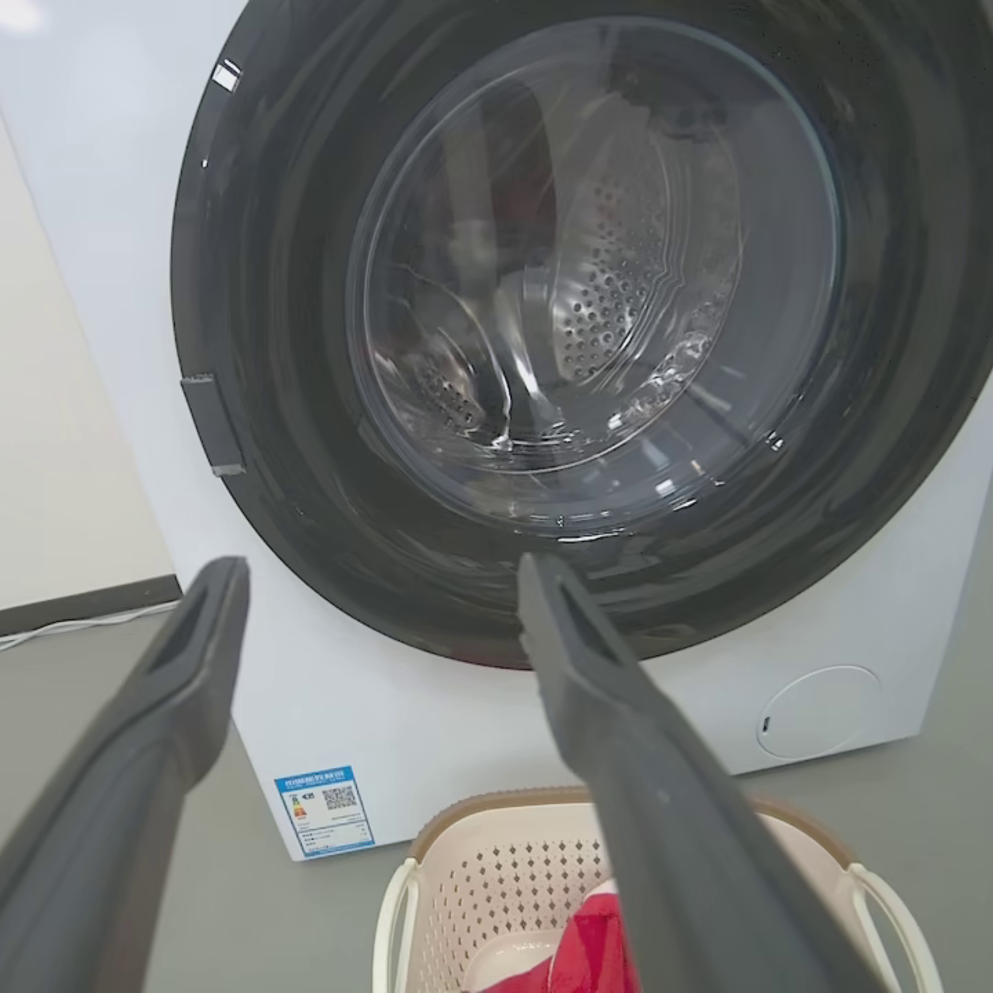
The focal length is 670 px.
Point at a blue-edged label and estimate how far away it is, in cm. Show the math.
Location: (320, 795)
Opposite edges: (290, 822), (361, 801)
Size in pixels = √((361 − 290)² + (822 − 801)²) = 74 px
True size ≈ 6.8 cm
Distance = focal length × true size ÷ size in pixels = 670 × 6.8 ÷ 74 = 61.6 cm
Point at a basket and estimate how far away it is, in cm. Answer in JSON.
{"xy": [504, 866], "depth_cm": 53.3}
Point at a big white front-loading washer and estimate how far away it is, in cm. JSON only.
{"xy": [546, 280], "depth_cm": 43.3}
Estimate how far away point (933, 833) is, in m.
0.558
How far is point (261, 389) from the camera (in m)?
0.393
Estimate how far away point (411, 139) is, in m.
0.364
